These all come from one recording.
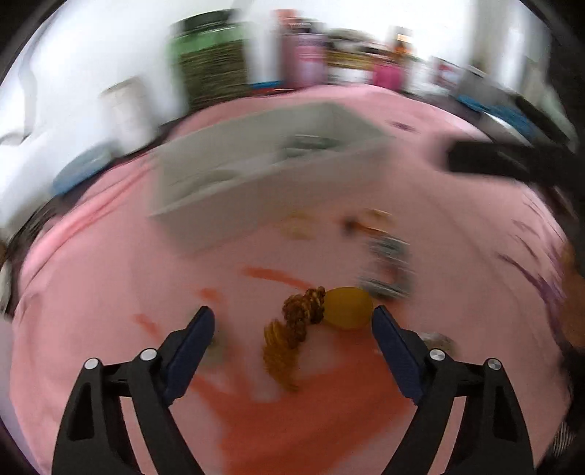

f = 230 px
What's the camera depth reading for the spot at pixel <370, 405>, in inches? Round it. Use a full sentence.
The scene depth at the spot at pixel <370, 405> is 4 inches.
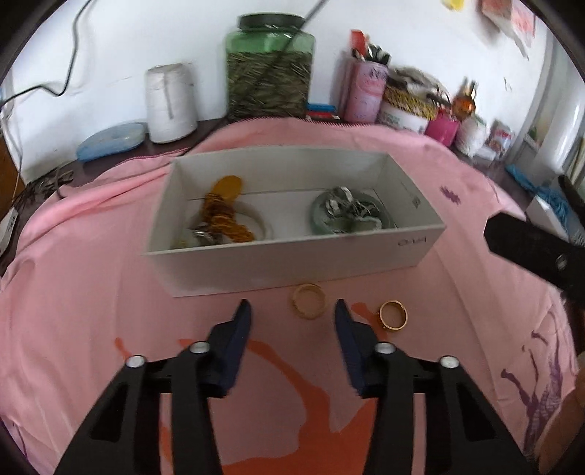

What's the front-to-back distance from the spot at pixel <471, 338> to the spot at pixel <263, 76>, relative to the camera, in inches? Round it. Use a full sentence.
Subtracting the depth of the spot at pixel <471, 338> from that of the spot at pixel <263, 76> gives 4 inches.
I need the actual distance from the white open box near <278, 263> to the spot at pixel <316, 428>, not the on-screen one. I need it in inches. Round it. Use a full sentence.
The vector from the white open box near <278, 263> to the spot at pixel <316, 428> has a length of 4 inches.
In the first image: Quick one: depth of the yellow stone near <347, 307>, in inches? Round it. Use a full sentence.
The distance from the camera to the yellow stone near <347, 307> is 5 inches.
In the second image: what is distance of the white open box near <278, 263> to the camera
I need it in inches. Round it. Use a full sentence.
The distance between the lens and the white open box near <278, 263> is 5 inches.
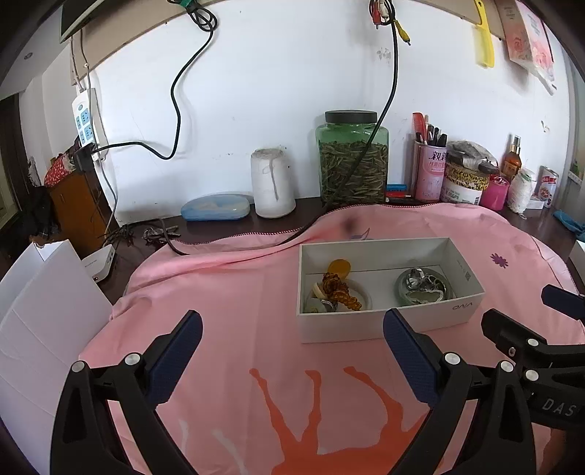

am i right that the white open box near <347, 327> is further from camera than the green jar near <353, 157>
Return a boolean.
False
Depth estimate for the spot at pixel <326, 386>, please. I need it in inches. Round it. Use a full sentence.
The spot at pixel <326, 386> is at a depth of 6 inches.
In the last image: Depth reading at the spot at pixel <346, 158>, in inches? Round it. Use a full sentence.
The distance from the camera to the spot at pixel <346, 158> is 13 inches.
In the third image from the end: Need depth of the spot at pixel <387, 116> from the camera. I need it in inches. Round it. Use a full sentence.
Measured from the camera, the spot at pixel <387, 116> is 11 inches away.
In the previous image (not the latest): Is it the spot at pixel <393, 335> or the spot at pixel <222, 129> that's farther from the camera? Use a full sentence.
Comparing the spot at pixel <222, 129> and the spot at pixel <393, 335>, the more distant object is the spot at pixel <222, 129>.
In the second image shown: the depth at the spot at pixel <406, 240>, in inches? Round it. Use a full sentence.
Seen from the camera, the spot at pixel <406, 240> lies at a depth of 5 inches.
